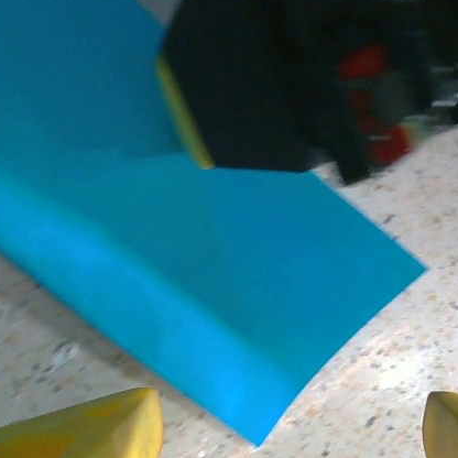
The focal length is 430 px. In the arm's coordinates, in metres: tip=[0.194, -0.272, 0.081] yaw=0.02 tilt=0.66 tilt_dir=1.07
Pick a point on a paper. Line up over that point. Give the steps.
Paper: pixel (188, 280)
Spot straight below the gripper: (224, 364)
Error right in the picture ~ -0.013 m
Error up in the picture ~ 0.031 m
Picture right, in the arm's axes = (cos(yaw), sin(yaw)) = (cos(0.02), sin(0.02)) = (1.000, 0.020)
Picture up, in the arm's axes = (-sin(yaw), cos(yaw)) = (-0.020, 1.000)
Move = error right * picture right + error up * picture up = -0.013 * (1.000, 0.020) + 0.031 * (-0.020, 1.000) = (-0.014, 0.031) m
New position = tip + move = (0.194, -0.272) + (-0.014, 0.031) = (0.180, -0.241) m
Distance to move = sqrt((-0.014)**2 + 0.031**2) = 0.034 m
Lined up before the move (within 0.02 m)? 0.034 >= 0.02, so no
